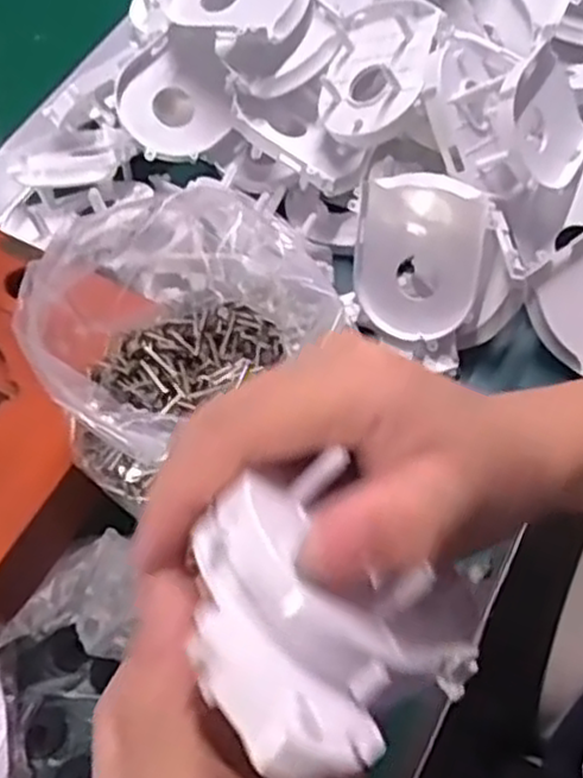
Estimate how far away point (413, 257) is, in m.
0.41
